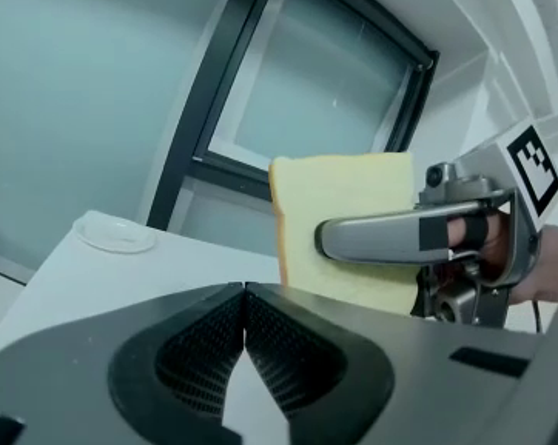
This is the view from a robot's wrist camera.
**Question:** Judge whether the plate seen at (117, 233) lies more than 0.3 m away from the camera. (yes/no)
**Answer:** yes

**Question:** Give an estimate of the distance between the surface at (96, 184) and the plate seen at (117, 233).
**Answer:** 0.434 m

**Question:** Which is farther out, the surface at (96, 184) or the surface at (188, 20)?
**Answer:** the surface at (96, 184)

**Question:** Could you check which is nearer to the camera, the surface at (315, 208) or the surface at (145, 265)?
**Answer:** the surface at (315, 208)

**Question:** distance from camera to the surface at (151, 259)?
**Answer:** 0.448 m

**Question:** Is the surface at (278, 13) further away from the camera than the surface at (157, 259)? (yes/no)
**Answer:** yes

